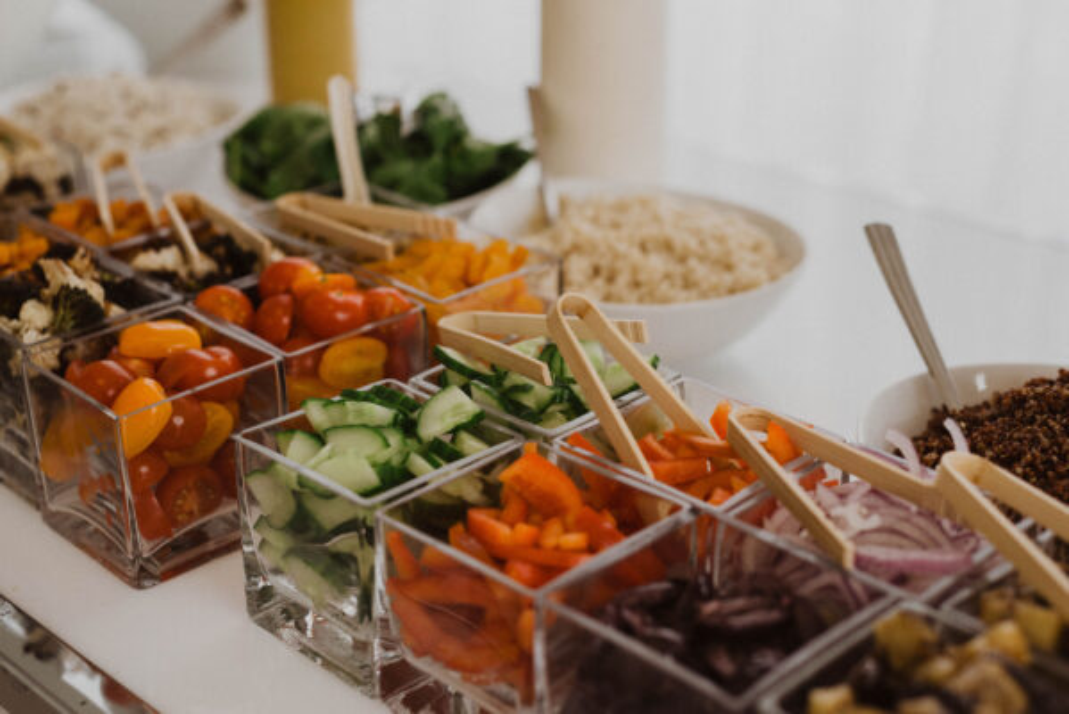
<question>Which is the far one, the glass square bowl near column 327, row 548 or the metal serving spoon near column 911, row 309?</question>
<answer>The metal serving spoon</answer>
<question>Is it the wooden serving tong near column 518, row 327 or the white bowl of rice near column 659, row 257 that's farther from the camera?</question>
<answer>The white bowl of rice</answer>
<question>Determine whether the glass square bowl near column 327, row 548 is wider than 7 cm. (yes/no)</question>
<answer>Yes</answer>
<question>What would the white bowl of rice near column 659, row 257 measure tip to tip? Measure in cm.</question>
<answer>21.3 cm</answer>
